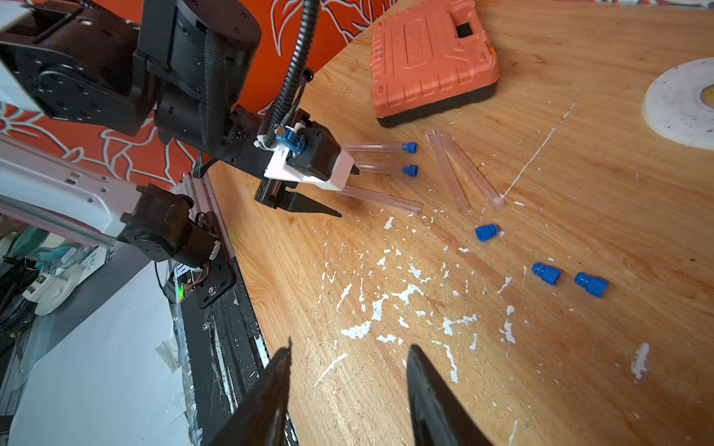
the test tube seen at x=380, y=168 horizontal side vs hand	right
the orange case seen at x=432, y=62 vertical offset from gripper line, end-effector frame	116 millimeters up
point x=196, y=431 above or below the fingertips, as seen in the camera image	below
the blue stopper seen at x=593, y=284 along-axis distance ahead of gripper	117 millimeters
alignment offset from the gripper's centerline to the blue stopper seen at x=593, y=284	220 millimeters right; 64 millimeters down
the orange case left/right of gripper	right
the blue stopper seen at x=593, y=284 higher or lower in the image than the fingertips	higher
